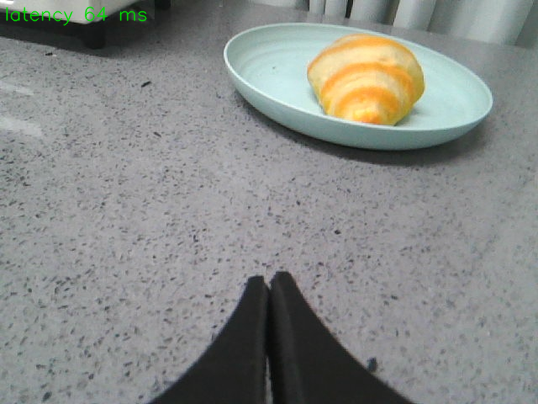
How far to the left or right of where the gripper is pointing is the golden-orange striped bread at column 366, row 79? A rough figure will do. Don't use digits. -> right: six centimetres
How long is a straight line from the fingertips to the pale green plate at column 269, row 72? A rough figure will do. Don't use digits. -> twenty-seven centimetres
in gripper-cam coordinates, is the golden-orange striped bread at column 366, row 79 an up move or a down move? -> up
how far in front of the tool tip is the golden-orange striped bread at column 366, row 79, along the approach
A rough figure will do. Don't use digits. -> eighteen centimetres
